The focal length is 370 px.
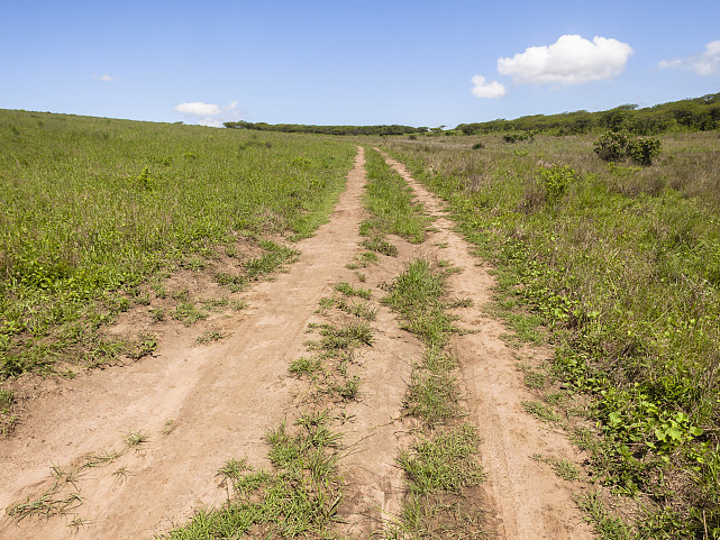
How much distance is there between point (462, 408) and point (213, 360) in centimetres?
279

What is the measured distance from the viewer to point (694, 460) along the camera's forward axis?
2.81 meters

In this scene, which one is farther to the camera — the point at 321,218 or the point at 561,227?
the point at 321,218

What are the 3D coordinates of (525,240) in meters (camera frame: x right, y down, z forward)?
(3.69, -0.65, 8.07)

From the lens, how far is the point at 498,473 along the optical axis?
9.51 feet

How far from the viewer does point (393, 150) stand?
110ft

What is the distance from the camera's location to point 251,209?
32.1 feet

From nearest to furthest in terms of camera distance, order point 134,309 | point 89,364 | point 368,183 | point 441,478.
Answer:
point 441,478, point 89,364, point 134,309, point 368,183

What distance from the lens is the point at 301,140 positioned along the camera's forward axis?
37.7 m

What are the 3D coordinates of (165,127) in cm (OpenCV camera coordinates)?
(-1910, -1414, 3816)

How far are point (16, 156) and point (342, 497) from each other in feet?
54.9

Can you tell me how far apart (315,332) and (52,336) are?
2.88m

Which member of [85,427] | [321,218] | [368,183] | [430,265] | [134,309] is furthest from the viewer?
[368,183]

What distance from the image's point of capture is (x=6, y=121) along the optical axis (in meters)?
24.6

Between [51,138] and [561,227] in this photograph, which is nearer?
[561,227]

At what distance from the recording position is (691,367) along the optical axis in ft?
11.5

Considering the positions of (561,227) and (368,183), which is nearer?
(561,227)

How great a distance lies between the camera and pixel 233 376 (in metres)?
4.08

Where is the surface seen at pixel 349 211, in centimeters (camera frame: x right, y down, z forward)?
(-28, -178, 1134)

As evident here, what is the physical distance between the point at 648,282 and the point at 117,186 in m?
12.3

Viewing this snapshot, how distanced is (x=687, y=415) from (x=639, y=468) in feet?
2.69

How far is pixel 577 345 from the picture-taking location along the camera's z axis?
4463 millimetres

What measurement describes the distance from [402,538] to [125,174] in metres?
12.9
